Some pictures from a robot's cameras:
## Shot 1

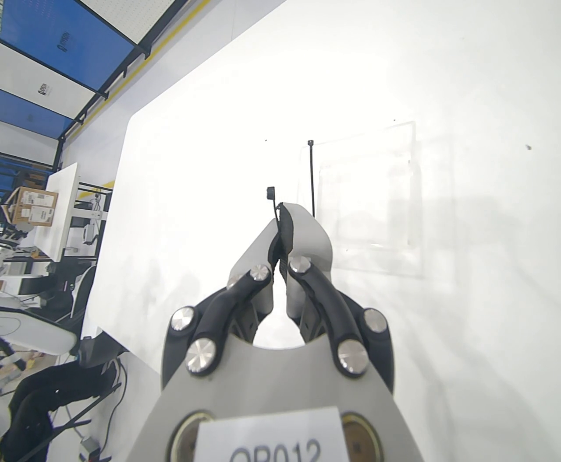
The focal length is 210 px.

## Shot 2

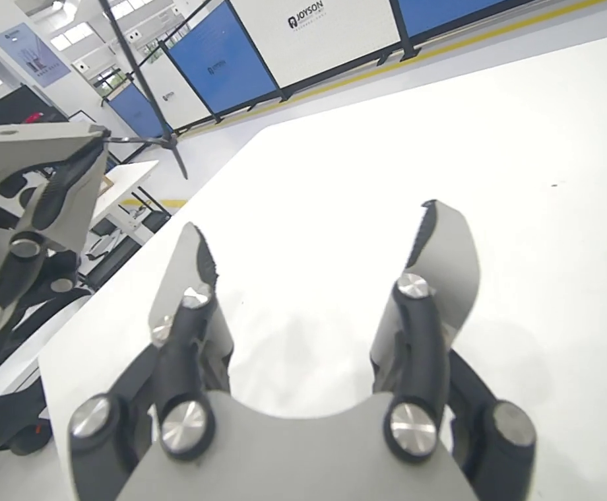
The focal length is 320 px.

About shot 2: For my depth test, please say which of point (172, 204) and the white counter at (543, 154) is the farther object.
point (172, 204)
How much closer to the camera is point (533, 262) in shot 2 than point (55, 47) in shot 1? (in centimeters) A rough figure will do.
203 centimeters
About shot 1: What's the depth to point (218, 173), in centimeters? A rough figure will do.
32 centimeters
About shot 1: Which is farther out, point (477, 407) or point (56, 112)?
point (56, 112)
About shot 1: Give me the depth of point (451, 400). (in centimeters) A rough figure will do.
14 centimeters
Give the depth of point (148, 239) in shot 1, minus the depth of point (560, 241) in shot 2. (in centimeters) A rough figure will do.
22 centimeters
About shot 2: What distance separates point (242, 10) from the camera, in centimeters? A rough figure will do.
241 centimeters
